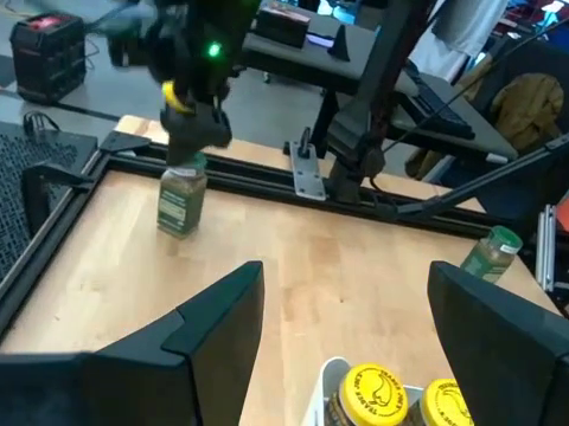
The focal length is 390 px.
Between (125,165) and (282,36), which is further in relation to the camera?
(282,36)

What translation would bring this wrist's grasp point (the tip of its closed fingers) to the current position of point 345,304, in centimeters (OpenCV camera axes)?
(6.1, 9.7, 37.7)

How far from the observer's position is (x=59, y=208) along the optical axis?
47.0 cm

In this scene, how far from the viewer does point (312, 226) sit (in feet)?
1.97

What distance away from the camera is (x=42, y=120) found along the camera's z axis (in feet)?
3.65

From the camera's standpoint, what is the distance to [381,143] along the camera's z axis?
1.935 feet

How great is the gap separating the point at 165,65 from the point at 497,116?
5.160 ft

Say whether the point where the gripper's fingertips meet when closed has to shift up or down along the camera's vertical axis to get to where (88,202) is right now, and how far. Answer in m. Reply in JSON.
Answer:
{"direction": "up", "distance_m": 0.033}

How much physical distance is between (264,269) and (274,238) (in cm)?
6.5

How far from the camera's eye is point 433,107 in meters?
0.97

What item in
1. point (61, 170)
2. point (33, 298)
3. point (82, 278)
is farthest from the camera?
point (61, 170)

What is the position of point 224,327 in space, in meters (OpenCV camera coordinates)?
(-0.011, 0.021, 0.072)

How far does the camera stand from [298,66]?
84.1 centimetres

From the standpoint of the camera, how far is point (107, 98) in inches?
102.47

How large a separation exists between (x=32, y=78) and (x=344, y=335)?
8.322 feet

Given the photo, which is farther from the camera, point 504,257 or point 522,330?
point 504,257

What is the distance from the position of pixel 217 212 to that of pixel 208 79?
0.24m

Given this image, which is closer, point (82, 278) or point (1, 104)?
point (82, 278)

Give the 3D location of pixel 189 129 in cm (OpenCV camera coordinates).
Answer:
(-8.3, -7.3, 34.3)

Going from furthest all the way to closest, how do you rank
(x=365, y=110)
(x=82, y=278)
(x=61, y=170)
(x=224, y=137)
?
(x=365, y=110) → (x=61, y=170) → (x=82, y=278) → (x=224, y=137)

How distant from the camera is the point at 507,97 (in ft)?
4.93

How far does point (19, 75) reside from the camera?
2.27 m

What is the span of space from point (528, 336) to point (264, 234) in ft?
1.63

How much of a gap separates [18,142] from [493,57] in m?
1.62

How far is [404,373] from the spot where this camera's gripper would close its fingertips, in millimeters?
375

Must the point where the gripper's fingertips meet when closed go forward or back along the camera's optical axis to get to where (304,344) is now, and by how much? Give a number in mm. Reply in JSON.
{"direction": "forward", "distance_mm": 315}

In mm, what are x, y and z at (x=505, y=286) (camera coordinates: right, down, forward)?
(365, 122, 605)
